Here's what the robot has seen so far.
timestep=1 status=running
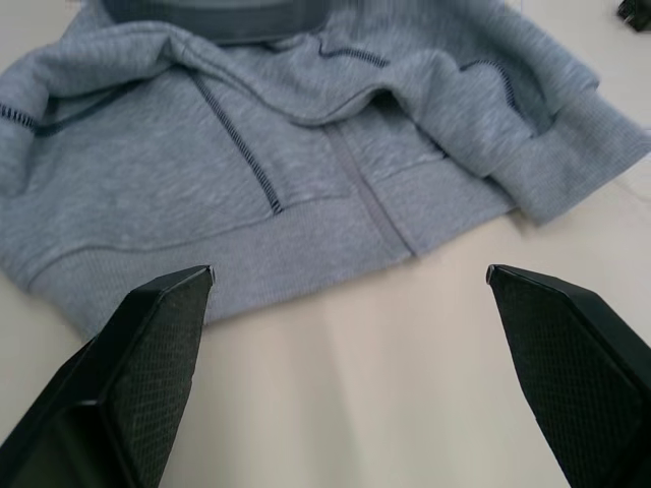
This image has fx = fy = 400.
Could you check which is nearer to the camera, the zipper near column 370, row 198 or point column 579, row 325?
point column 579, row 325
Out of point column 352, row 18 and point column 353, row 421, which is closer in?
point column 353, row 421
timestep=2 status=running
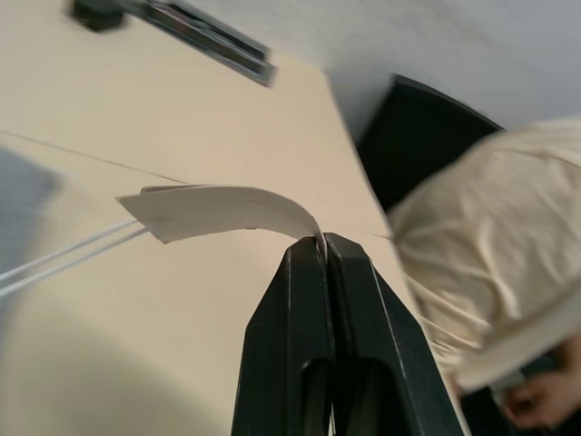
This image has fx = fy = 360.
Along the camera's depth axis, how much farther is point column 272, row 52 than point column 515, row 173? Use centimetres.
15.5
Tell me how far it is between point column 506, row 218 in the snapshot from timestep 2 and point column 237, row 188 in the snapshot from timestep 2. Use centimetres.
47.4
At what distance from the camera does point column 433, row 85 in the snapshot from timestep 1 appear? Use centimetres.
24.5
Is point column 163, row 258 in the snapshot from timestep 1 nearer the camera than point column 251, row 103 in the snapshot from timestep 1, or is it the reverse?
point column 163, row 258 in the snapshot from timestep 1
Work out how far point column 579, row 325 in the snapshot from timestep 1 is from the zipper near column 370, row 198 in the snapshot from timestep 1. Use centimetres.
16.1
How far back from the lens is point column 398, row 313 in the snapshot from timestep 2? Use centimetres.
6.6
